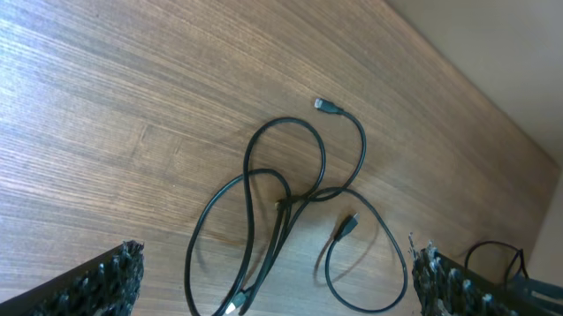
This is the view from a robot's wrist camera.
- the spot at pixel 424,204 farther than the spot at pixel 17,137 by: 10.3 inches
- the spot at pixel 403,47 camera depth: 17.0 inches
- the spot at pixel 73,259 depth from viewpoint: 11.0 inches
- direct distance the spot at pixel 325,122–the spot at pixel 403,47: 7.1 inches
